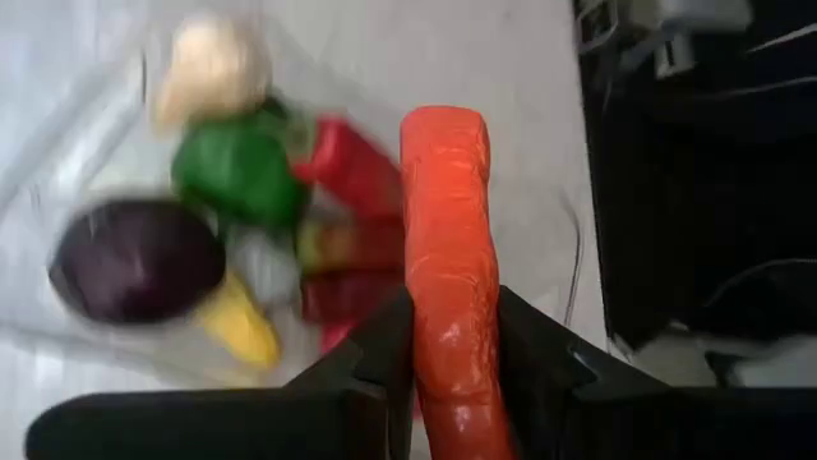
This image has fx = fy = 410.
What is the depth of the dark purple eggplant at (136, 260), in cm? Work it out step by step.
Actual span ~ 5.8 cm
Edge pixels: (135, 199), (138, 324)
Span in pixels = sqrt((138 - 135)**2 + (324 - 199)**2) = 125 px
Distance from the camera = focal length * actual span / span in pixels = 410 * 5.8 / 125 = 19.0 cm
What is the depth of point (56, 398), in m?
0.232
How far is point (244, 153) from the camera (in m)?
0.218
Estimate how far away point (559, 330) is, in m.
0.077
